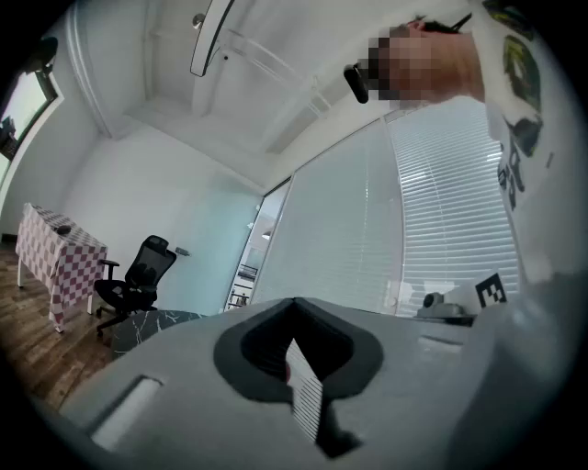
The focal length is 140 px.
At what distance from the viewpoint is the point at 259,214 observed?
7.691ft

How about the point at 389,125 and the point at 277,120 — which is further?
the point at 277,120

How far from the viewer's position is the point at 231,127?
2.21 metres

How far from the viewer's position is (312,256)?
33.90 inches

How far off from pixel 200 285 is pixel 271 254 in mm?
1305

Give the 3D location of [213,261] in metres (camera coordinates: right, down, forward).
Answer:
(-1.166, 0.418, 1.830)

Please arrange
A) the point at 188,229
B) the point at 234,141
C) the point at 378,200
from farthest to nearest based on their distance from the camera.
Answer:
the point at 234,141, the point at 188,229, the point at 378,200

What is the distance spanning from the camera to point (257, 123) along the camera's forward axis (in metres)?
2.19

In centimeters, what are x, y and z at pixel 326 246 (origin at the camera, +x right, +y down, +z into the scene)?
(19.2, 8.3, 80.4)

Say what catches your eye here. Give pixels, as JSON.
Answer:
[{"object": "checkered-cloth table", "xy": [60, 252]}]

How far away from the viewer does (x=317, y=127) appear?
1.71 meters

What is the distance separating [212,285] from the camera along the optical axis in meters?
1.78

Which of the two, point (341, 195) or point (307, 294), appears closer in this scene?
point (307, 294)

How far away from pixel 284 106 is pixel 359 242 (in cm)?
246.4

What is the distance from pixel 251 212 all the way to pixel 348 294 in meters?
2.04

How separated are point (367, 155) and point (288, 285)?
1035mm

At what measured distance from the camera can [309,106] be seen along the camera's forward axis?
5.441ft

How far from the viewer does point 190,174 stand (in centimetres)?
174.6
